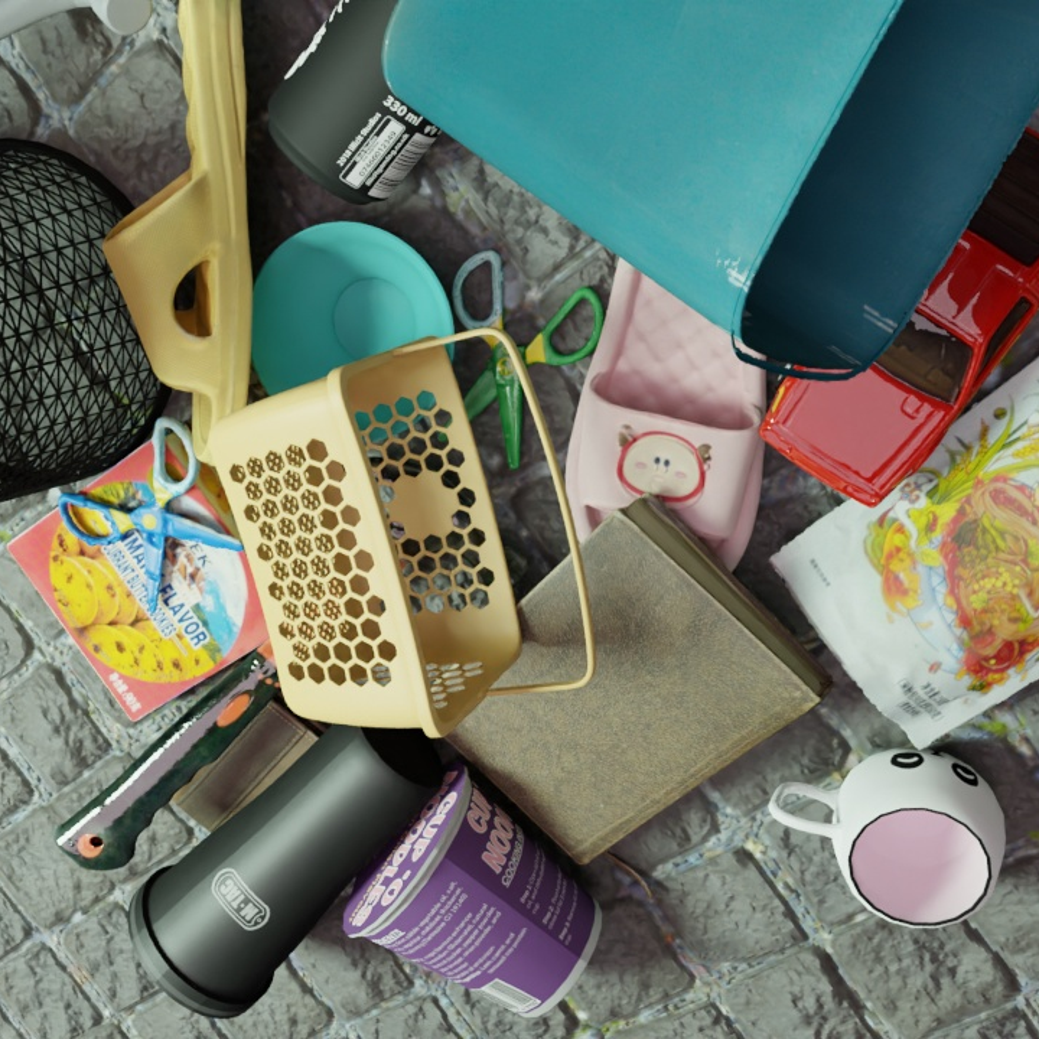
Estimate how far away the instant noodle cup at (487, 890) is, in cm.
81.4
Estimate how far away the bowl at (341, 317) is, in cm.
74.7
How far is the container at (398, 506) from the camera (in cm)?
67.4
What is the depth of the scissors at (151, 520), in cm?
79.9
